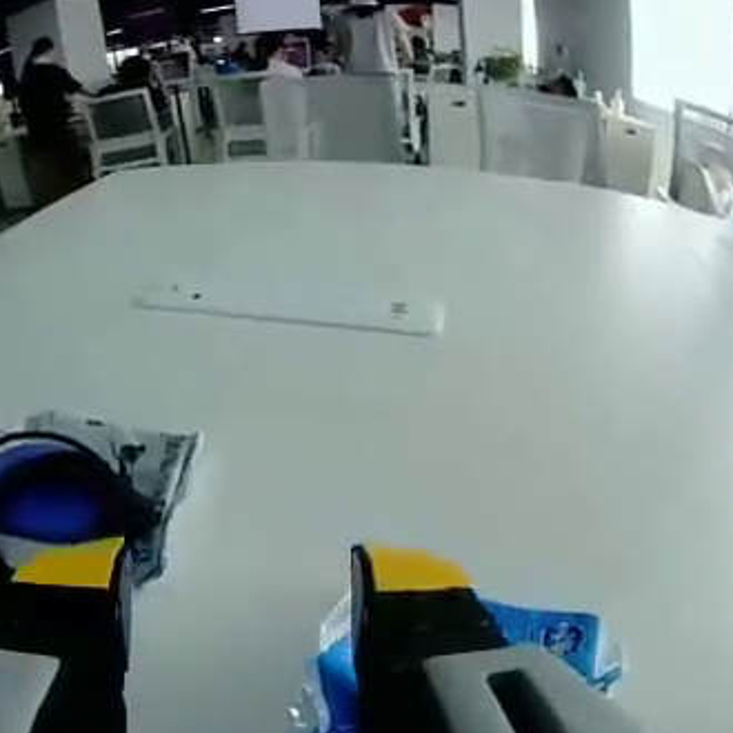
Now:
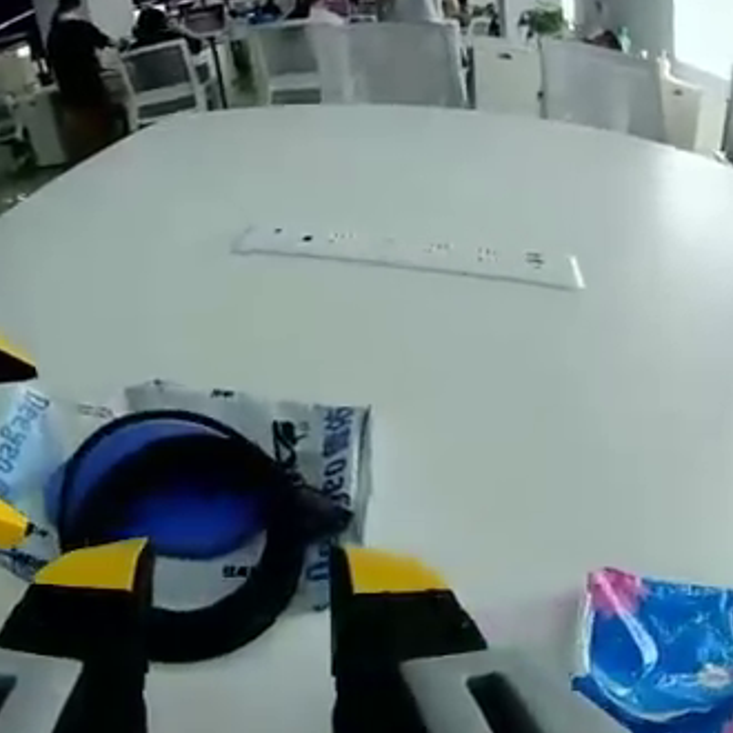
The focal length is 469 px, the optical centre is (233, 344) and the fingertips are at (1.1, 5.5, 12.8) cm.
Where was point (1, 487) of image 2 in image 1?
out of view
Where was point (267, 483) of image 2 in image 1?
[109, 490]
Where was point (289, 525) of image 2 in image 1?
[128, 521]
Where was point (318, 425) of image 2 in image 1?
[159, 448]
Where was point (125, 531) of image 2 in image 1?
[7, 522]
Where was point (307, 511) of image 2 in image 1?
[138, 511]
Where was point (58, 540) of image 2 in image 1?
out of view
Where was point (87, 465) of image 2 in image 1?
out of view
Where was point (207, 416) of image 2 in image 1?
[73, 438]
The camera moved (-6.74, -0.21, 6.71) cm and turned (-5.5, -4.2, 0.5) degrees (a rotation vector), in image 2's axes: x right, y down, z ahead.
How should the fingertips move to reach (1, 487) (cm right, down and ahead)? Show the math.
Match in image 1: out of view, so can't triangulate
Depth: about 22.8 cm
Right of the camera: about -12.9 cm
Down from the camera: about 7.9 cm
Offset = (right, down, depth) - fingertips = (-12.9, 7.9, 22.8) - (1.1, 5.5, 12.8) = (-14.0, 2.4, 10.0) cm
Is that point where the fingertips would close? no
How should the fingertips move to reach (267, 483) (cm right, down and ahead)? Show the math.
Match in image 1: (109, 490)
Lens distortion: too large to triangulate
Depth: about 19.7 cm
Right of the camera: about 1.5 cm
Down from the camera: about 6.0 cm
Offset = (right, down, depth) - fingertips = (1.5, 6.0, 19.7) - (1.1, 5.5, 12.8) = (0.4, 0.5, 6.9) cm
Is that point where the fingertips would close? no
